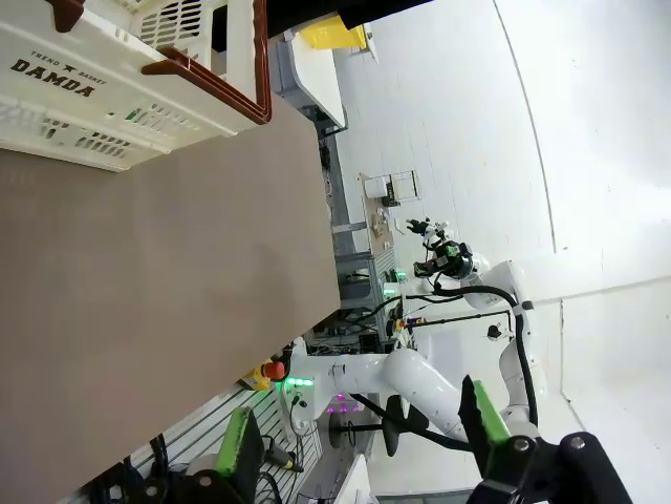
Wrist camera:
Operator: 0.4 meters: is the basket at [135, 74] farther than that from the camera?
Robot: No
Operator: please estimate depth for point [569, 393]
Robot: 3.62 meters
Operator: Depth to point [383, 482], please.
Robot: 3.42 meters
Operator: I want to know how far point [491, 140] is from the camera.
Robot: 3.74 meters
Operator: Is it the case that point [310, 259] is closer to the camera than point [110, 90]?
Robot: No
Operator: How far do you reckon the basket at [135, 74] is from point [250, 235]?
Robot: 0.65 meters
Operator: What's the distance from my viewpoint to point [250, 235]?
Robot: 0.86 meters
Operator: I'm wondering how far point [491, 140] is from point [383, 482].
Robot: 3.80 meters
